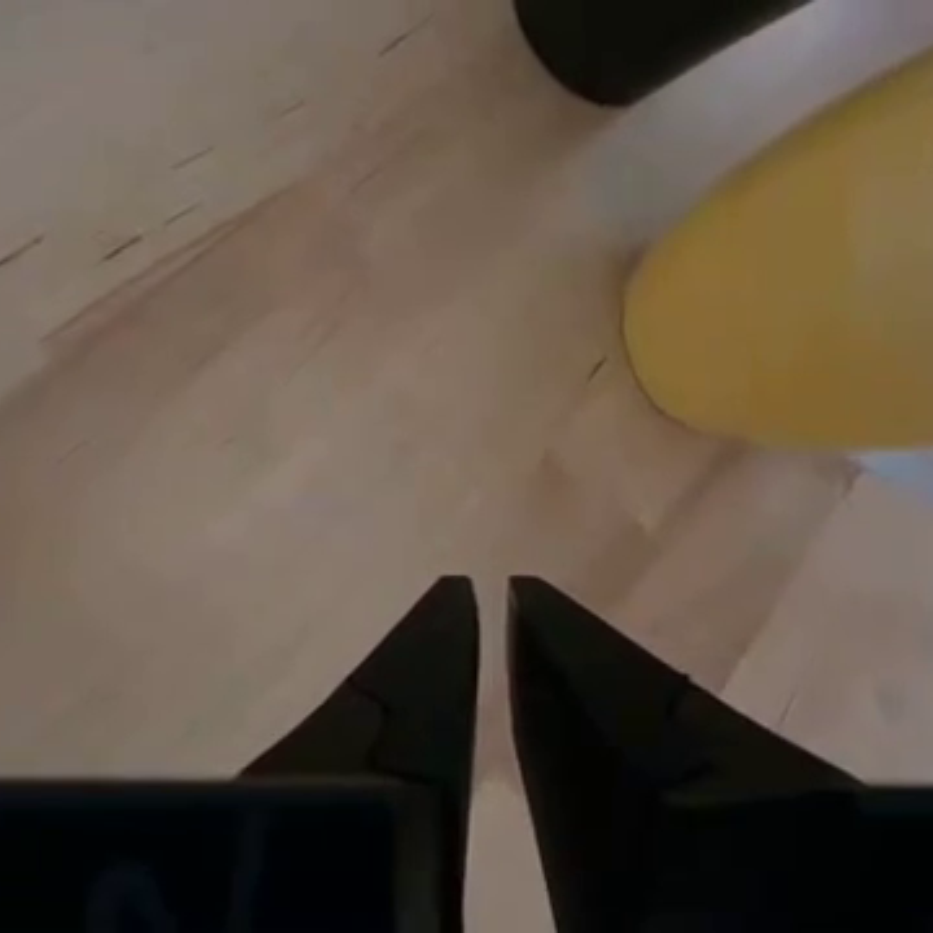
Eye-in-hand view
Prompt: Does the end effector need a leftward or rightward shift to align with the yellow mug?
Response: right

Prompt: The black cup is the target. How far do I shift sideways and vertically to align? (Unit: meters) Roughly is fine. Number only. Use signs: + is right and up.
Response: 0.04, 0.09

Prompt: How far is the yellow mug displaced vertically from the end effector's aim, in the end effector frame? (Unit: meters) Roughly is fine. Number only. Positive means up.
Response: 0.03

